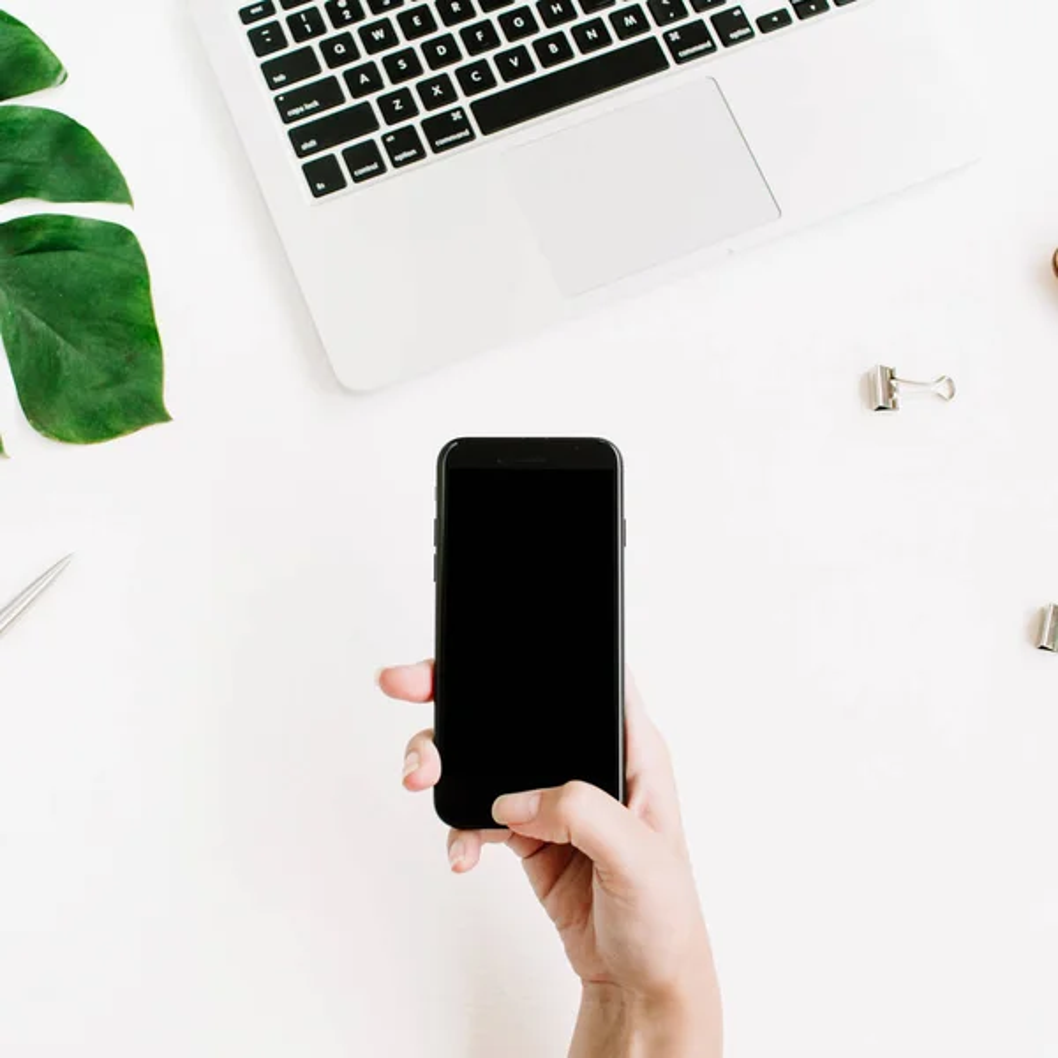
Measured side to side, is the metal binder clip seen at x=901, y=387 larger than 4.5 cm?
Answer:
No.
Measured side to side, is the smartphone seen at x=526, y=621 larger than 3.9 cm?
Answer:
Yes.
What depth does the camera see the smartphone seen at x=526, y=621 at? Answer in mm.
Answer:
About 629 mm from the camera.
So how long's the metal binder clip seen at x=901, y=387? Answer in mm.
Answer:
Maybe 38 mm.
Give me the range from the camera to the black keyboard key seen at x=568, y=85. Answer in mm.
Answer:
699 mm from the camera.
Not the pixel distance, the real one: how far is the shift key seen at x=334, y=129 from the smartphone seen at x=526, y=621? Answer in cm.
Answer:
The distance is about 23.8 cm.
